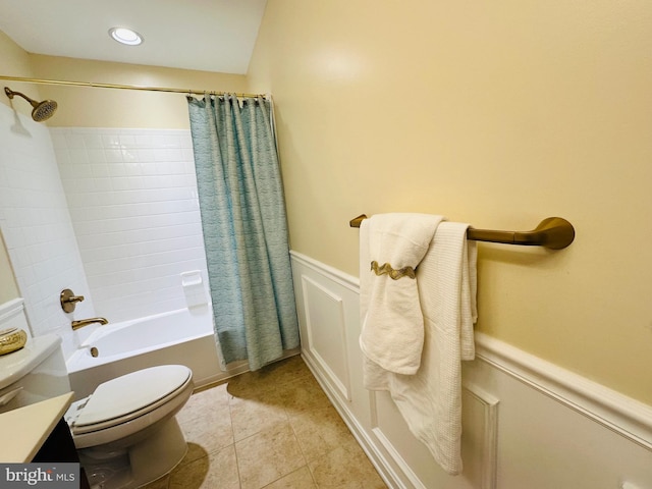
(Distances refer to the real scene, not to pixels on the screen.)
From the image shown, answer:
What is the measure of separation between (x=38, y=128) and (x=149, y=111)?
2.22 ft

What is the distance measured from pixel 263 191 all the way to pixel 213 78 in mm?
1329

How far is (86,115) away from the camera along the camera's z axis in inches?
74.1

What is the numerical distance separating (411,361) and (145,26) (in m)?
2.35

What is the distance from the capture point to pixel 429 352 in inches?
24.7

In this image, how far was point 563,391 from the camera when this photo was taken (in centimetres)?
45

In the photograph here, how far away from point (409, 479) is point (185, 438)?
115cm

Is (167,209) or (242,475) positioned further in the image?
(167,209)

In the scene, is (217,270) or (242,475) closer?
(242,475)

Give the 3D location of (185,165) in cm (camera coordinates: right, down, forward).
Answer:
(-121, -68, 218)

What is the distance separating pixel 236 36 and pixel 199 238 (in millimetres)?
1584

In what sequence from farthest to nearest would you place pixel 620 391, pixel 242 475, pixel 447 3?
pixel 242 475 → pixel 447 3 → pixel 620 391

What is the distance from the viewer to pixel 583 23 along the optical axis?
0.36 m

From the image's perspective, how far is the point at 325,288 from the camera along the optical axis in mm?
1313

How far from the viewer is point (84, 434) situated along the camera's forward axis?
982 mm

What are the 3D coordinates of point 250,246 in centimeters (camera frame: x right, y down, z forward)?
(-50, 1, 167)

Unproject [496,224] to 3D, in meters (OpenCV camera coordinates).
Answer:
(0.35, -0.04, 0.52)

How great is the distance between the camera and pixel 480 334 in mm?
574

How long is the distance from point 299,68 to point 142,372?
1731mm

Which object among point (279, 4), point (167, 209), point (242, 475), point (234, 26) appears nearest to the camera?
point (242, 475)

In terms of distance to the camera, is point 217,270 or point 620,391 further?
point 217,270

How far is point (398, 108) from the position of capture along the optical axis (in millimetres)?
709

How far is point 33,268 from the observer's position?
4.69 ft
